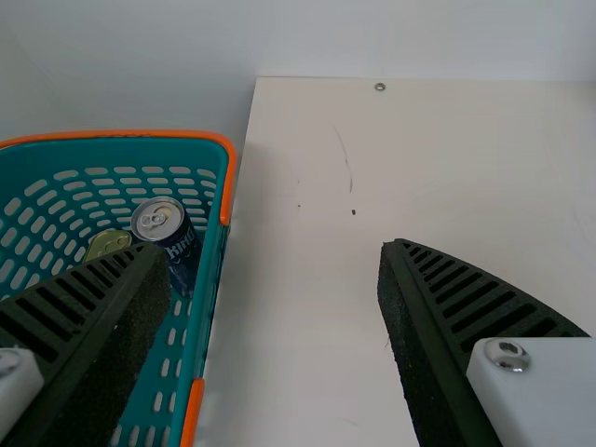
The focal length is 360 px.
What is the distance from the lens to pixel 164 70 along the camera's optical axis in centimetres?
50.5

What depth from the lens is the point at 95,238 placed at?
1.606 feet

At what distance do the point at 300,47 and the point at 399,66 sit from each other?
0.134 metres

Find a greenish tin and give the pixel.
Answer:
(110, 243)

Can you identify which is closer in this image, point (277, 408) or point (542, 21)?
point (277, 408)

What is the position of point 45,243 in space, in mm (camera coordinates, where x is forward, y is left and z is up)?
(432, 304, -31)

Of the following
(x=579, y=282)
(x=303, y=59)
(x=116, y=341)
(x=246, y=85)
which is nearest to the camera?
(x=116, y=341)

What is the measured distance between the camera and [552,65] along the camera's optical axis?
0.469 metres

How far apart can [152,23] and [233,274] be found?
33.7 cm

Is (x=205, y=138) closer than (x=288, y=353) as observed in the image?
No

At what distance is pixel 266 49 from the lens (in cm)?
47.3

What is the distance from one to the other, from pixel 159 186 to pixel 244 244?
6.32 inches

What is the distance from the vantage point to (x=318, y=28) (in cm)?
44.7

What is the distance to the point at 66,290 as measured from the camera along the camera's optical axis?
3.56 inches

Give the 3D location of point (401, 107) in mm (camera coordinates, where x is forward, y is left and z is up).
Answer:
(468, -134, 142)

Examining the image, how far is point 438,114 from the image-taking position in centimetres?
46.0

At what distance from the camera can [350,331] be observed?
318 millimetres

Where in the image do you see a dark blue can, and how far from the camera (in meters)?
(168, 234), 0.361 meters

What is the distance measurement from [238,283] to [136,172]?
203mm
